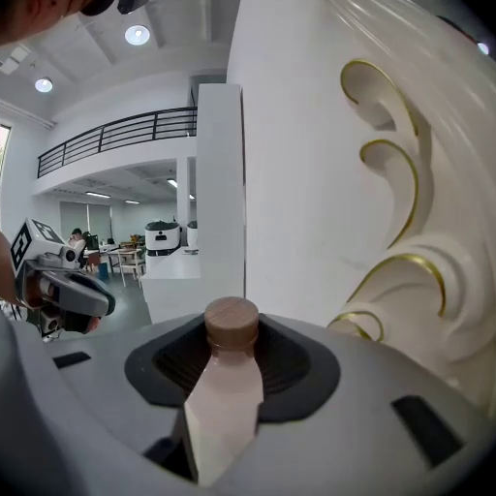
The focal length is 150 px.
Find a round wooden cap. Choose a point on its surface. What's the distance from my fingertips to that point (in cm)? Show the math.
Where the fingertips would meet: pixel (221, 312), depth ≈ 10.7 cm
Round wooden cap: pixel (232, 319), depth ≈ 7.1 cm
Ahead = object depth - fingertip depth = 7.1 - 10.7 = -3.6 cm
Right of the fingertips ≈ 0.8 cm
Down from the fingertips ≈ -1.4 cm
Total distance = sqrt(ahead^2 + right^2 + down^2) = sqrt((-3.6)^2 + 0.8^2 + (-1.4)^2) = 3.9 cm
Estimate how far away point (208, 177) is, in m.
0.708
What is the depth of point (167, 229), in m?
2.196
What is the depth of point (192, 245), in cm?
225.0
